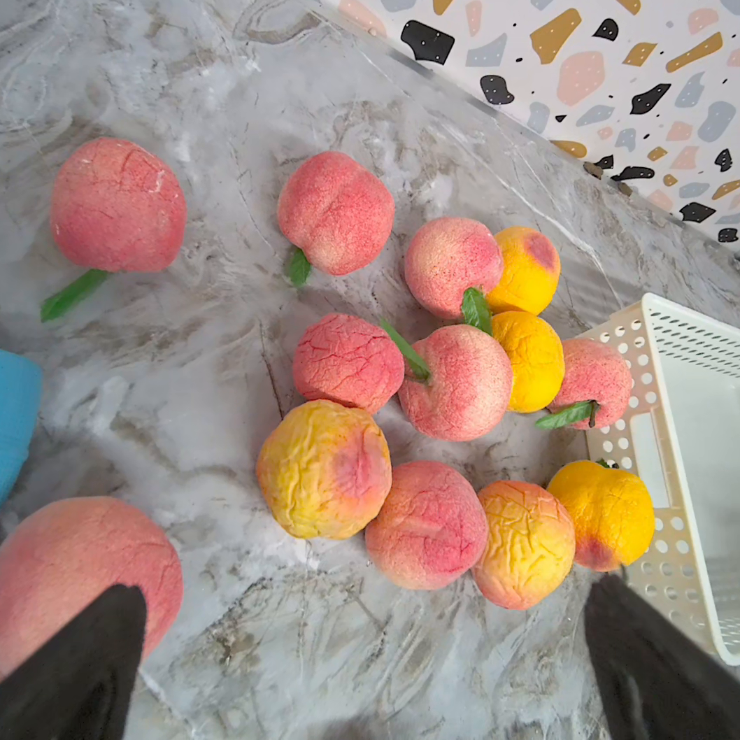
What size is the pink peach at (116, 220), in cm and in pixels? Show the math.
Real size ≈ 6.2 cm
Edges: (110, 271), (127, 141)
Apparent size = √((127 − 110)² + (271 − 141)²) = 131 px
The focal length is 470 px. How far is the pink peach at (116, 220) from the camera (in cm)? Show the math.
Distance from the camera = focal length × real size ÷ apparent size = 470 × 6.2 ÷ 131 = 22.2 cm
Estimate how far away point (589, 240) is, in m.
0.536
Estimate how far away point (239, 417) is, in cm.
27.7
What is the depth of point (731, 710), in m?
0.061
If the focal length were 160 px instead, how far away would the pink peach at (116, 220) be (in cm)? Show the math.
Distance from the camera = focal length × real size ÷ apparent size = 160 × 6.2 ÷ 131 = 7.6 cm
